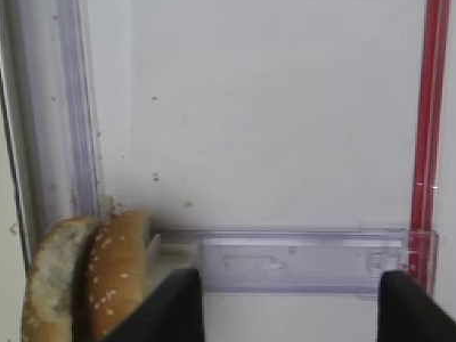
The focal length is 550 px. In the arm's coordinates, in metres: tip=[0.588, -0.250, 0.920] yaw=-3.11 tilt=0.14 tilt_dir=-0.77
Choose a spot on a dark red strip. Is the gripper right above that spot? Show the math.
Dark red strip: pixel (429, 103)
Spot straight below the gripper: (319, 142)
Offset right in the picture: about 0.050 m
Offset up in the picture: about 0.020 m
Picture right, in the arm's axes = (cos(yaw), sin(yaw)) = (cos(-3.11), sin(-3.11)) = (-1.000, -0.032)
Picture up, in the arm's axes = (-sin(yaw), cos(yaw)) = (0.032, -1.000)
Move = offset right * picture right + offset up * picture up = 0.050 * (-1.000, -0.032) + 0.020 * (0.032, -1.000) = (-0.049, -0.022) m
Goal = tip + move = (0.588, -0.250) + (-0.049, -0.022) = (0.539, -0.272) m
Length of the move = sqrt((-0.049)^2 + (-0.022)^2) = 0.054 m
Lined up (within 0.02 m)? 0.054 >= 0.02, so no
